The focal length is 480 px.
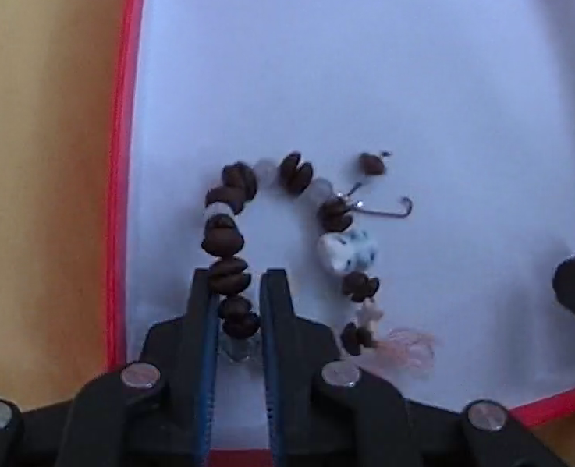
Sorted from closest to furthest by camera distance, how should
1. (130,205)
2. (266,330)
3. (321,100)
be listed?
(266,330) → (130,205) → (321,100)

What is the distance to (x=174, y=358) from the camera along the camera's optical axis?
0.089m

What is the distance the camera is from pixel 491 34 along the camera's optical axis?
0.178 metres

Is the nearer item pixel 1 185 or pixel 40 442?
pixel 40 442

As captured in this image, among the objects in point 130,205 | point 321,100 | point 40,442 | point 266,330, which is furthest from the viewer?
point 321,100

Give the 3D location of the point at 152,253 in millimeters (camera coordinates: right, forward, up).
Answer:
(-36, 127, -6)

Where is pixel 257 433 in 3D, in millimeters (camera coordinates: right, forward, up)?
(-7, 121, -54)

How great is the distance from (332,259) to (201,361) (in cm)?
5.8

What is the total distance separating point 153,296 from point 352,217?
2.38 inches

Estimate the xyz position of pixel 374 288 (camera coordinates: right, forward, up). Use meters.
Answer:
(0.025, 0.134, -0.016)

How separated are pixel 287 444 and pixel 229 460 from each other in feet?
0.152

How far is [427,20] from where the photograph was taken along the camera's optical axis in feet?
0.565

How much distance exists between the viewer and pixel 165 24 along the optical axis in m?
0.143

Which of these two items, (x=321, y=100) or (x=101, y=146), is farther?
(x=321, y=100)

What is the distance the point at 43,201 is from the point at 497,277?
0.483ft

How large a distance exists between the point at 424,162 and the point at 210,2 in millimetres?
92

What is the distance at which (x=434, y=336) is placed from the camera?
0.145 m

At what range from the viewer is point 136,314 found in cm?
12.2

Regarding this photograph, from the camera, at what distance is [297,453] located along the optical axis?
2.77 inches

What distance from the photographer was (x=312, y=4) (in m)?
0.160

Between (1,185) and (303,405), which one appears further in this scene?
(1,185)

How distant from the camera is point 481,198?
0.161 meters

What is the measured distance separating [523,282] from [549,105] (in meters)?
0.077
